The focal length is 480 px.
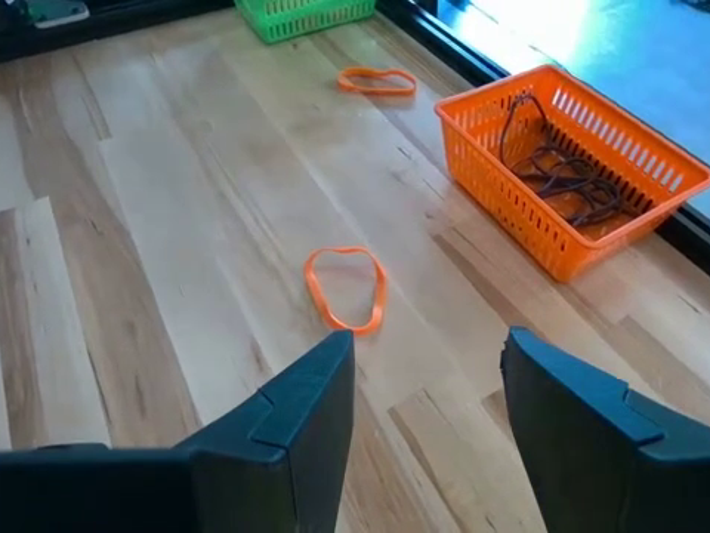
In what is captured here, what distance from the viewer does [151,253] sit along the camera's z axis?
13.14 inches

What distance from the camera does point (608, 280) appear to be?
30.2cm

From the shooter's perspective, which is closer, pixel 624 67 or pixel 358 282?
pixel 358 282

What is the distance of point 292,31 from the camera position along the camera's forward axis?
0.494 metres

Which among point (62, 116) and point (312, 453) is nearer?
point (312, 453)

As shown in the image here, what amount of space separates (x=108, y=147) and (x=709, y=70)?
2.438 metres

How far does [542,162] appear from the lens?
36.5 cm

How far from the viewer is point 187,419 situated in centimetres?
26.2

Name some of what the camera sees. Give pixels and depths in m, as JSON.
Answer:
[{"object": "orange basket", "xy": [573, 148], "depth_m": 0.359}]

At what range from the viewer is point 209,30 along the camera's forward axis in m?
0.519

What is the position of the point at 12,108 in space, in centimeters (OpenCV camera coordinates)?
(-30.2, -14.0, 44.4)

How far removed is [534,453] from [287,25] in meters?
0.498

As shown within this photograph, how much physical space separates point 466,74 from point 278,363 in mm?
324

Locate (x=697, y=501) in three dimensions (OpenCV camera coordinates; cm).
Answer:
(3.5, 2.4, 4.6)

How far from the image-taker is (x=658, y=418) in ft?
0.206

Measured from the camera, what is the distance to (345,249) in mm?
326

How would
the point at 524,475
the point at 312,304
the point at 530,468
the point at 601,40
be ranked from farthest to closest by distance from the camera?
1. the point at 601,40
2. the point at 312,304
3. the point at 524,475
4. the point at 530,468

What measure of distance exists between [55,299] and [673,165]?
405 millimetres
